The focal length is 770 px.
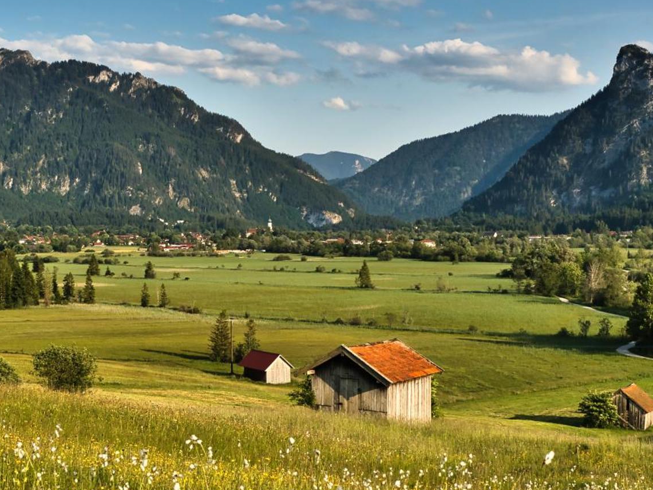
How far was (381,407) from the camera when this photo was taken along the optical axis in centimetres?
5300

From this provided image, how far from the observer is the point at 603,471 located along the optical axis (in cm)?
1726

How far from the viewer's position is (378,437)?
19.0 metres

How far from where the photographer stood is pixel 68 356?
55.4 metres

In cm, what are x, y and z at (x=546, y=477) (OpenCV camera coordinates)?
(436, 462, 1504)

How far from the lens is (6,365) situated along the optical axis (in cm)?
4938

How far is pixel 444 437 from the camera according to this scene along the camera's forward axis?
21561mm

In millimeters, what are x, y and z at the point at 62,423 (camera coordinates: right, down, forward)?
(-4810, 3279, 13824)

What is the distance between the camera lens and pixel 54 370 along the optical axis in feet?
176

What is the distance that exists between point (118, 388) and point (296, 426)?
4629cm

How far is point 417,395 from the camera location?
5470cm

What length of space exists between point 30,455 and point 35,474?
1.41m

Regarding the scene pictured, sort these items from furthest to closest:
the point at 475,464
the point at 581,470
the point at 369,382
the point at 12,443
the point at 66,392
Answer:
the point at 369,382, the point at 66,392, the point at 581,470, the point at 475,464, the point at 12,443

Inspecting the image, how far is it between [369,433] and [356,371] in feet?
114

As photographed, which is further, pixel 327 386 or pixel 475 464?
pixel 327 386

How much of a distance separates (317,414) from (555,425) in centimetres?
4025

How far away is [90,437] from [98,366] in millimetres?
69848

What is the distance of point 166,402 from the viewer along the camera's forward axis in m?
37.6

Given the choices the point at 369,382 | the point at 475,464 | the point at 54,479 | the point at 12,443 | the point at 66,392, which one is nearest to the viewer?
the point at 54,479

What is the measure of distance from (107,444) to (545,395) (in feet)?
238

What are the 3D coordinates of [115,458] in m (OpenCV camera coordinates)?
(-2.42, 2.46, 8.68)

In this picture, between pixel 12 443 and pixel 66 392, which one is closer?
pixel 12 443

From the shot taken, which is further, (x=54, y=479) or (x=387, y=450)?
(x=387, y=450)
